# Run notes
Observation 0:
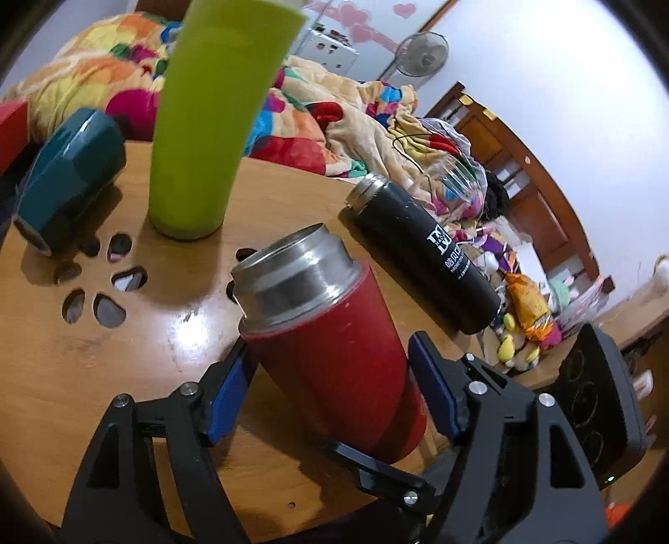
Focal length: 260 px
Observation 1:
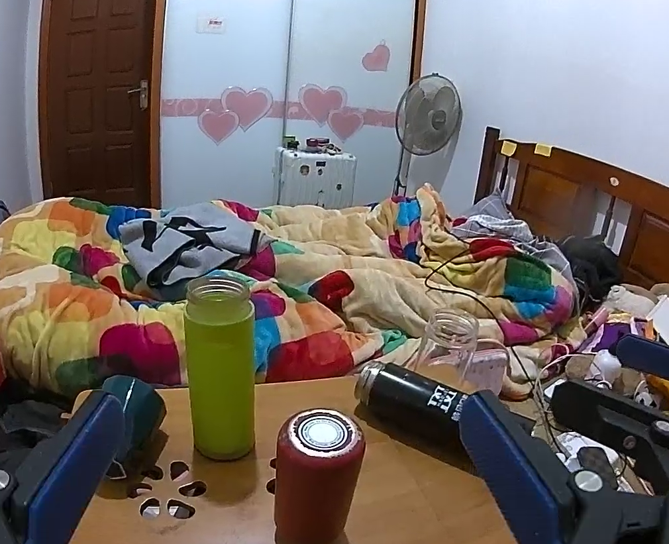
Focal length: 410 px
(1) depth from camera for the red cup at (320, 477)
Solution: About 9.5 in
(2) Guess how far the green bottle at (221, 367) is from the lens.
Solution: About 13.0 in
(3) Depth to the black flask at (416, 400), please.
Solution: About 16.6 in
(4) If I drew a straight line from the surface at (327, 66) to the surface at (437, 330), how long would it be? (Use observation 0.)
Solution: About 68.3 in
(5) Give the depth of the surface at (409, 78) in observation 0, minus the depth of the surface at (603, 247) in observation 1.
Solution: 18.5 in
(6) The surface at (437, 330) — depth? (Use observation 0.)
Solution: About 10.4 in
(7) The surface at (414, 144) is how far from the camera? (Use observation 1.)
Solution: About 77.5 in
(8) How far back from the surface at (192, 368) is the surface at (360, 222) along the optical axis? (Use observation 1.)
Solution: About 37.0 in
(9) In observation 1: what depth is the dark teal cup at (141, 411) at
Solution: About 13.5 in
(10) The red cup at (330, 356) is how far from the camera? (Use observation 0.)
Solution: About 3.4 in
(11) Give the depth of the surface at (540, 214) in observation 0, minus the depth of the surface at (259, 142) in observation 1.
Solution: -51.0 in
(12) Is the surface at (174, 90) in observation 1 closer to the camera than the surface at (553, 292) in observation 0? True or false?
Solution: False
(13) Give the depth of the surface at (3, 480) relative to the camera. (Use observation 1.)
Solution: About 2.3 in
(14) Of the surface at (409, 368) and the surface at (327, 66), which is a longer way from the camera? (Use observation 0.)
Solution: The surface at (327, 66)
